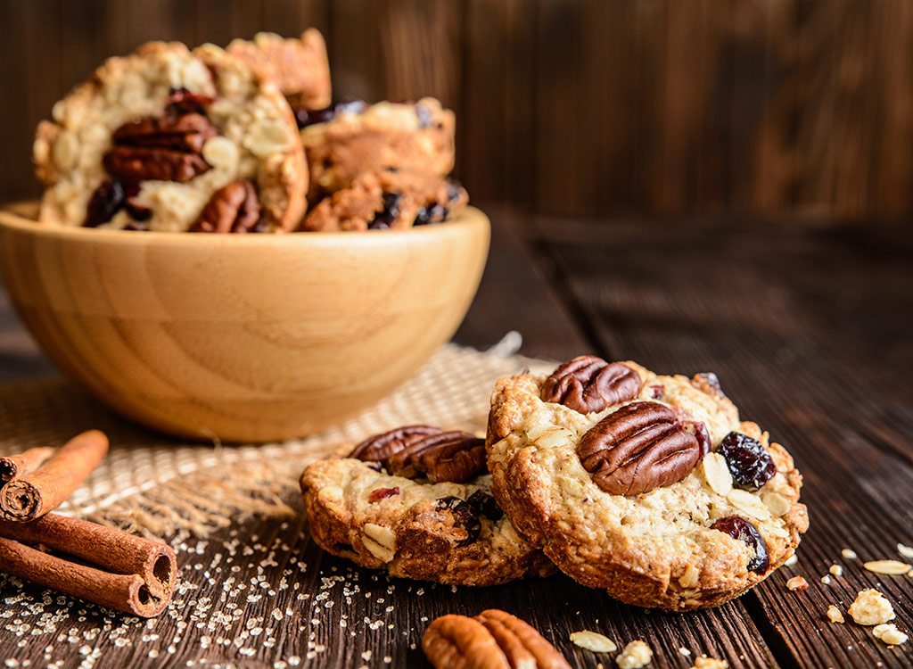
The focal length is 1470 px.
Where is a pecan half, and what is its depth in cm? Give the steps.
Pixel: (638, 450)
Endpoints: (578, 455), (697, 443)
Apparent span = √((697 − 578)² + (455 − 443)²) = 120 px
Physical span ≈ 2.9 cm
Depth = focal length × physical span / apparent span = 1470 × 2.9 / 120 = 35.5 cm
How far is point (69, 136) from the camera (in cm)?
43.5
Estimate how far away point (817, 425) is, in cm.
48.7
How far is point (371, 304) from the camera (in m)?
0.429
